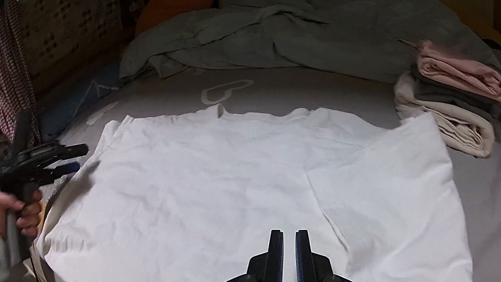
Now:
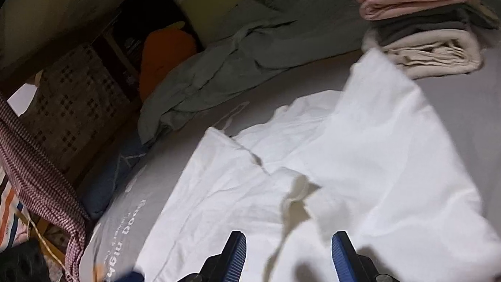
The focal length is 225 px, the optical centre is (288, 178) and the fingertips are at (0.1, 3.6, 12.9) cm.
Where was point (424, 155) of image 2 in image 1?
[442, 222]
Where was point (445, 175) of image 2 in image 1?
[455, 245]
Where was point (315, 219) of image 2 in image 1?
[349, 250]
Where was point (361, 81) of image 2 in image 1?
[408, 135]
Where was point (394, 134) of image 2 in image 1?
[422, 194]
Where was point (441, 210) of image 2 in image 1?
[445, 269]
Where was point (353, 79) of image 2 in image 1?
[400, 128]
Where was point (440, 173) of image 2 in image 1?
[451, 243]
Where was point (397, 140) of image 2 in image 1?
[422, 200]
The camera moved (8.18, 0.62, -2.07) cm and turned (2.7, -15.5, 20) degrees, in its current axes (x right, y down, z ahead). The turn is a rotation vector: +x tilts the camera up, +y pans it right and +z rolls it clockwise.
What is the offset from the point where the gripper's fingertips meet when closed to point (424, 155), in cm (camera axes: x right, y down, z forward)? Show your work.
Same point in image 1: (442, 222)
Lens distortion: too large to triangulate
Depth ≈ 14.0 cm
Right of the camera ≈ 9.8 cm
Down from the camera ≈ -1.7 cm
Offset = (right, down, depth) - fingertips = (9.8, -1.7, 14.0) - (0.1, 3.6, 12.9) = (9.7, -5.3, 1.1) cm
Between the fingers? no
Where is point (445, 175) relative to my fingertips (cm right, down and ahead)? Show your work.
Same point in image 1: (455, 245)
Lens distortion: too large to triangulate
Depth ≈ 12.0 cm
Right of the camera ≈ 10.2 cm
Down from the camera ≈ -0.2 cm
Offset = (right, down, depth) - fingertips = (10.2, -0.2, 12.0) - (0.1, 3.6, 12.9) = (10.1, -3.8, -0.9) cm
Between the fingers? no
